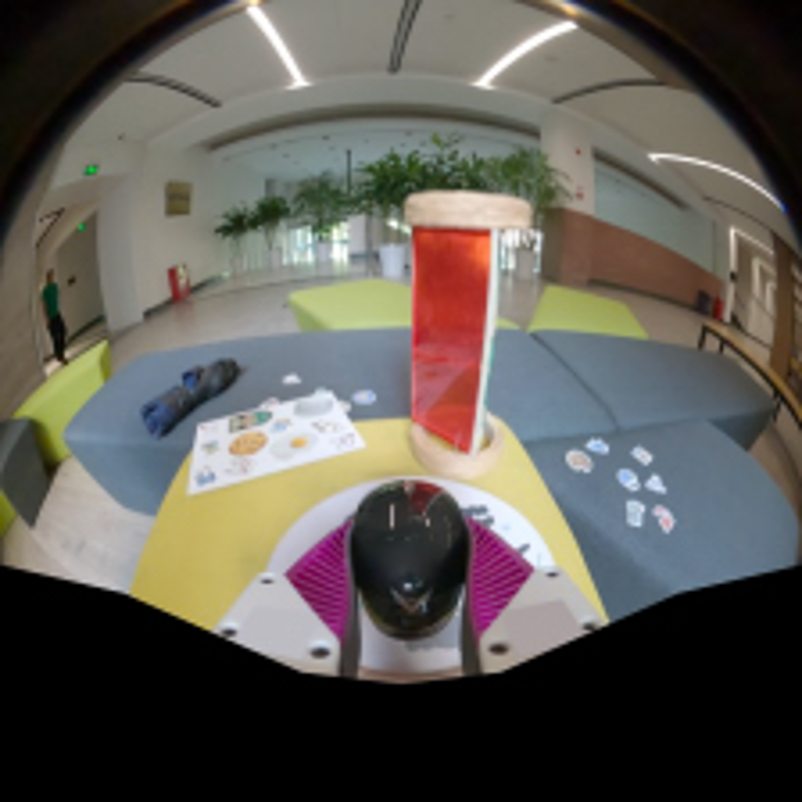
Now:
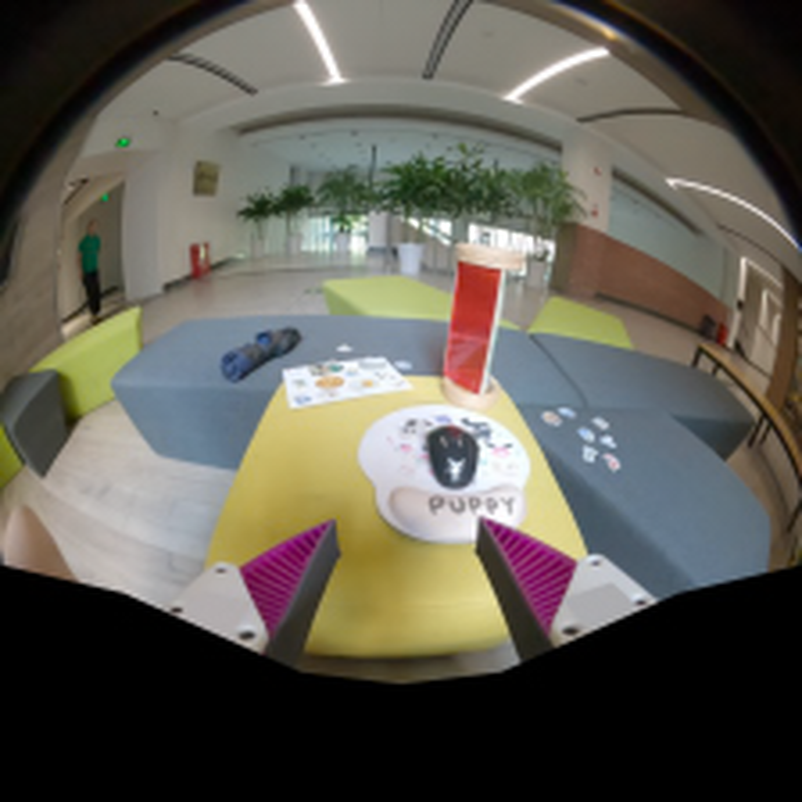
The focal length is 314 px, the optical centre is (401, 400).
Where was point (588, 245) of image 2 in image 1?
[577, 229]
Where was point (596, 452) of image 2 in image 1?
[643, 507]
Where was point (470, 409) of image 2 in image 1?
[457, 481]
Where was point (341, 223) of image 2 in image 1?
[320, 231]
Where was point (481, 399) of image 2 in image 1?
[474, 460]
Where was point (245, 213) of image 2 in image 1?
[222, 230]
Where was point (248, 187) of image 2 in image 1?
[223, 204]
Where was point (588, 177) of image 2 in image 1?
[570, 158]
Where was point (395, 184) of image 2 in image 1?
[370, 184]
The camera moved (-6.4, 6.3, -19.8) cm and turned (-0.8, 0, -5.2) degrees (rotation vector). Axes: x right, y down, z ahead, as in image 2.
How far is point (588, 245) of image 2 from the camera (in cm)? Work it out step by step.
Same point in image 1: (577, 229)
Lens distortion: too large to triangulate
Depth ≈ 367.0 cm
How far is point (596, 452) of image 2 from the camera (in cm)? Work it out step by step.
Same point in image 1: (643, 507)
Lens distortion: too large to triangulate
Depth ≈ 48.6 cm
